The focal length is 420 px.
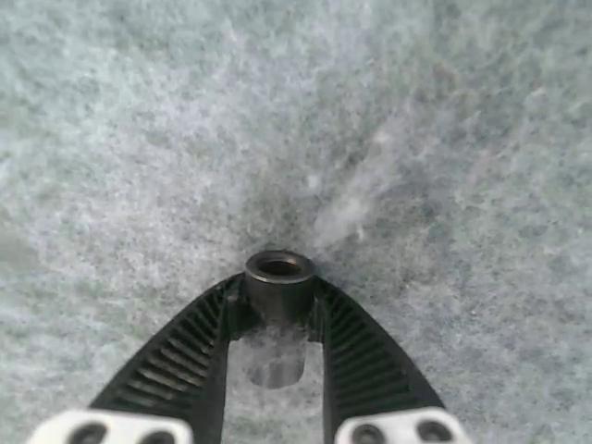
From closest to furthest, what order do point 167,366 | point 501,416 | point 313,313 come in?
point 167,366 → point 313,313 → point 501,416

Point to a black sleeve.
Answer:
[278, 278]

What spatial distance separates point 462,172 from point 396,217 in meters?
0.020

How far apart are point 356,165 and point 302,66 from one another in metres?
0.027

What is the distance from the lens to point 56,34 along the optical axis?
9.8cm

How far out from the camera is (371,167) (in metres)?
0.107

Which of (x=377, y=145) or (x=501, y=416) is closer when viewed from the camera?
(x=377, y=145)

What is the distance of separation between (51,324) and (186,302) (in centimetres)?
4.3

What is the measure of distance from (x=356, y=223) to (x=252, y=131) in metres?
0.036

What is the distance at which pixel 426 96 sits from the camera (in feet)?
0.327

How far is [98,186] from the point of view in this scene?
111mm

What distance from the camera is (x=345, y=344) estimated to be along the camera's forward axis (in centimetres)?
9.7

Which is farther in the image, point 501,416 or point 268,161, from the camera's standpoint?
point 501,416

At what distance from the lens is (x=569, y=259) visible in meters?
0.116

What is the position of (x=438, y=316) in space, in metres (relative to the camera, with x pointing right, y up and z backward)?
(0.039, -0.028, -0.123)

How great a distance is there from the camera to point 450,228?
0.112m

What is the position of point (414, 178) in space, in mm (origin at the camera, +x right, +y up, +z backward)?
(28, 11, -107)

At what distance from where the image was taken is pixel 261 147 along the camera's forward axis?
106mm
